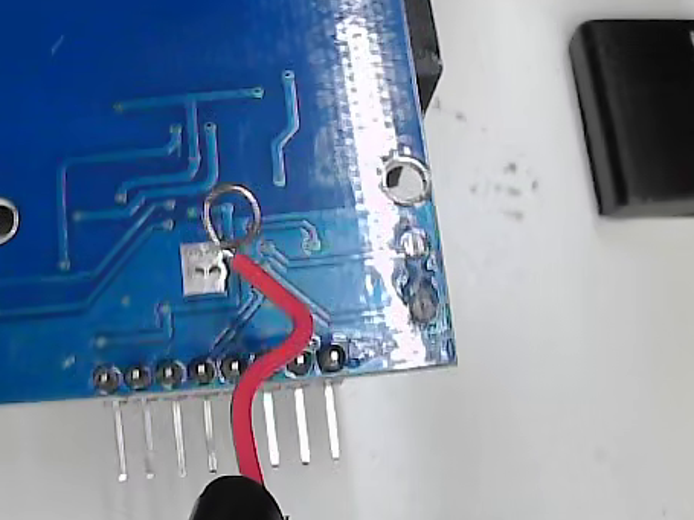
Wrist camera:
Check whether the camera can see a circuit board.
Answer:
Yes
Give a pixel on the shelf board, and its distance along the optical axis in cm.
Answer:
Shelf board not visible
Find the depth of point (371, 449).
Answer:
Roughly 24.2 cm
